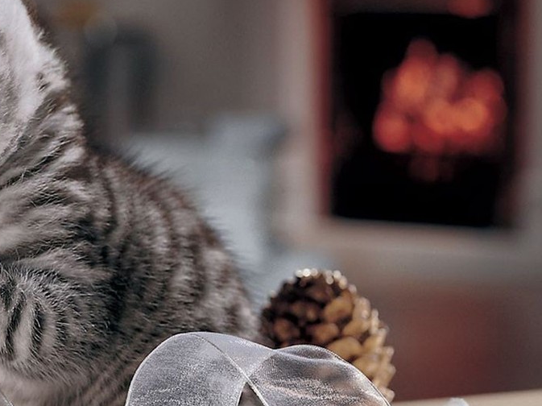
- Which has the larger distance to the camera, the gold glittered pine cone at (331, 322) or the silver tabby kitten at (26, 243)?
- The gold glittered pine cone, I'd say.
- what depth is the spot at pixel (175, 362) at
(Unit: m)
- Roughly 0.641 m from the viewpoint.
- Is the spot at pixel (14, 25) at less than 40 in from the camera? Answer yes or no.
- yes
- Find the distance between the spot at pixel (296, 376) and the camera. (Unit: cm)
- Around 66.6 cm.
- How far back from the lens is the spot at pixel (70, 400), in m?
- Close to 0.659 m.
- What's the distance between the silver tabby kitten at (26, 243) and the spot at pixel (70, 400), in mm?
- 54 mm or so.
